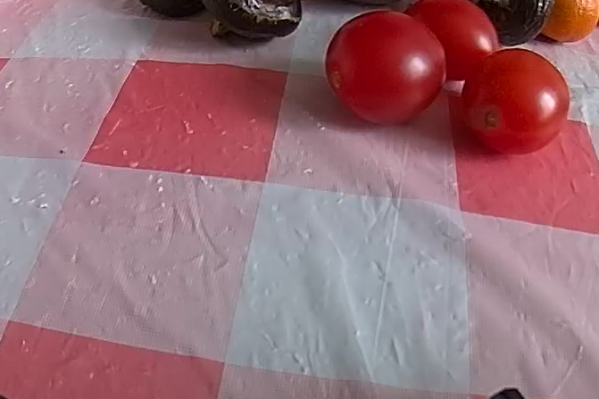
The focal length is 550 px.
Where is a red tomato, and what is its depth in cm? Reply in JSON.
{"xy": [382, 61], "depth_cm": 15.0}
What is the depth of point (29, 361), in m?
0.122
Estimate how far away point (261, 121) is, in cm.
17.0
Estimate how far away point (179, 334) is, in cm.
12.7
